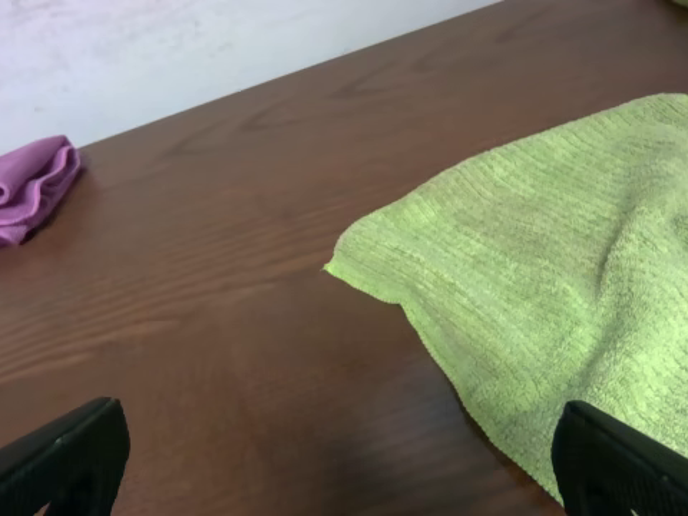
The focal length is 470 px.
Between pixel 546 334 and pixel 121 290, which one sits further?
pixel 121 290

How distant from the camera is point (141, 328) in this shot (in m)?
0.321

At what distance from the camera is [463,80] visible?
0.479m

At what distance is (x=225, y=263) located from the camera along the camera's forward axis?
35.2cm

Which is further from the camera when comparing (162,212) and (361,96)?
(361,96)

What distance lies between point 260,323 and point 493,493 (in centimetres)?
16.7

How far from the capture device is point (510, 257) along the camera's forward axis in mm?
298

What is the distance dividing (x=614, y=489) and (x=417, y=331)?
19.7 centimetres

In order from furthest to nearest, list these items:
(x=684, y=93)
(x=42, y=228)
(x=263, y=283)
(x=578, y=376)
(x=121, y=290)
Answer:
1. (x=42, y=228)
2. (x=684, y=93)
3. (x=121, y=290)
4. (x=263, y=283)
5. (x=578, y=376)

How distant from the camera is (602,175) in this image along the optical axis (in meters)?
0.335

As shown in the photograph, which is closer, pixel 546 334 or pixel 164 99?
pixel 546 334

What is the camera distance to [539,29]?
0.531 meters

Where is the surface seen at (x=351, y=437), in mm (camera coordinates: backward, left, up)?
(-236, -4, -92)

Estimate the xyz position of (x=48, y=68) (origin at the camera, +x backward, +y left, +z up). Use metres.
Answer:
(-0.505, 0.328, 0.210)

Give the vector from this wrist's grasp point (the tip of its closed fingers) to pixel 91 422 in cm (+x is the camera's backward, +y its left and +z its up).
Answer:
(1.3, 4.3, 0.4)

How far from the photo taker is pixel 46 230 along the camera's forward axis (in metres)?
0.440

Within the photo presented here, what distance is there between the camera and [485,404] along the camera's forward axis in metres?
0.234

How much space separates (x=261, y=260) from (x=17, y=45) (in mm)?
390

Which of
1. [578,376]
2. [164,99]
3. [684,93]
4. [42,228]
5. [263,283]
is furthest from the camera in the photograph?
[164,99]

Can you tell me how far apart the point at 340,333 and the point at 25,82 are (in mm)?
482

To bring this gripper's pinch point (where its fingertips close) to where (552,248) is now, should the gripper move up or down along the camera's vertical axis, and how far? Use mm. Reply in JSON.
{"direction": "up", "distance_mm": 40}

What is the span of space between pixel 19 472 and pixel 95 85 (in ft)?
1.885

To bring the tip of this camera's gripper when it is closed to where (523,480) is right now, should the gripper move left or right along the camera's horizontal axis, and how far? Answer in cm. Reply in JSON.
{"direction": "right", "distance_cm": 8.2}

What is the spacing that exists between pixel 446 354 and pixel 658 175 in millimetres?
203

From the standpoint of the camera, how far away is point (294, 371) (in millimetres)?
271

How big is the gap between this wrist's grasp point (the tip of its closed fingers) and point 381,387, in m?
0.163

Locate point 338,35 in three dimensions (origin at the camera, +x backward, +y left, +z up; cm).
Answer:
(-58.8, 0.7, 28.2)
